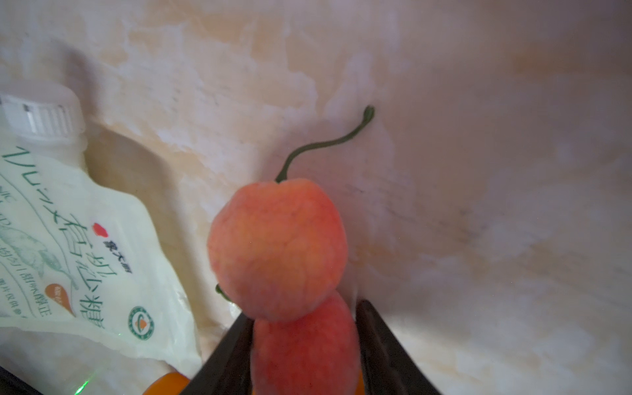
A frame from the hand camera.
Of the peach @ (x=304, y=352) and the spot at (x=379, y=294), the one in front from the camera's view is the peach @ (x=304, y=352).
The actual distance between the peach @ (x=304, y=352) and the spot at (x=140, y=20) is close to 123 mm.
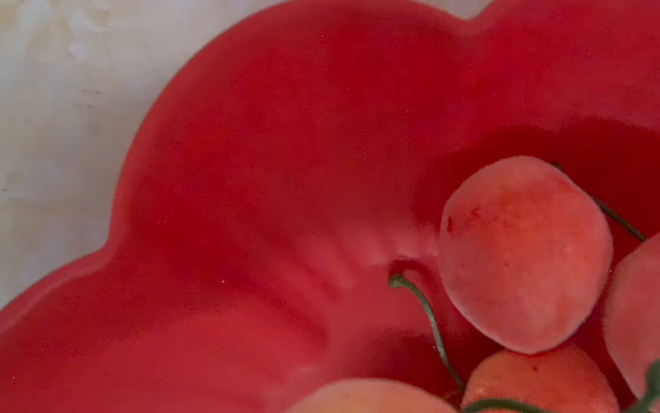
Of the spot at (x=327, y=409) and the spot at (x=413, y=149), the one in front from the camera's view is the spot at (x=327, y=409).
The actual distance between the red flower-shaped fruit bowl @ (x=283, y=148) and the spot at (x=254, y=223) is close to 19 mm.
